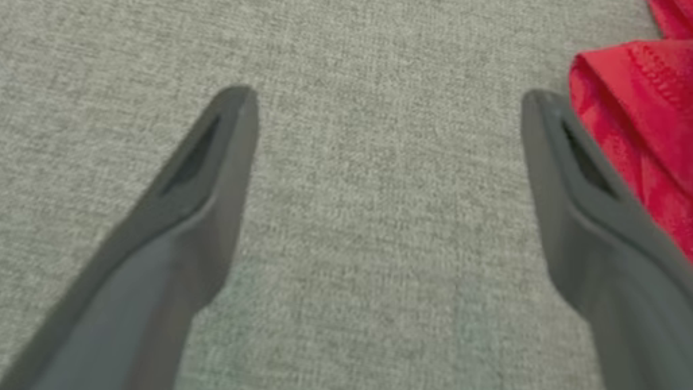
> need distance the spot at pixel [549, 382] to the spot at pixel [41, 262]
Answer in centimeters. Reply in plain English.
Somewhere around 10.3 centimetres.
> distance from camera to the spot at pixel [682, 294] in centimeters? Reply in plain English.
The spot at pixel [682, 294] sits about 7.0 centimetres away.
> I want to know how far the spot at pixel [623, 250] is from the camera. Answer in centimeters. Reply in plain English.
Close to 7.6 centimetres.
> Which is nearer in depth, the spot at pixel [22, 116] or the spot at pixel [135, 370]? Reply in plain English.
The spot at pixel [135, 370], I think.
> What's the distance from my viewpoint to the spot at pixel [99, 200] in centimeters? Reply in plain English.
13.8 centimetres or so.
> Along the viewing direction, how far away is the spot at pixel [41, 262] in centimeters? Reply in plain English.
Roughly 13.1 centimetres from the viewpoint.
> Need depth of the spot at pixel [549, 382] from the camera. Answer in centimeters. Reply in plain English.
It's about 14.0 centimetres away.
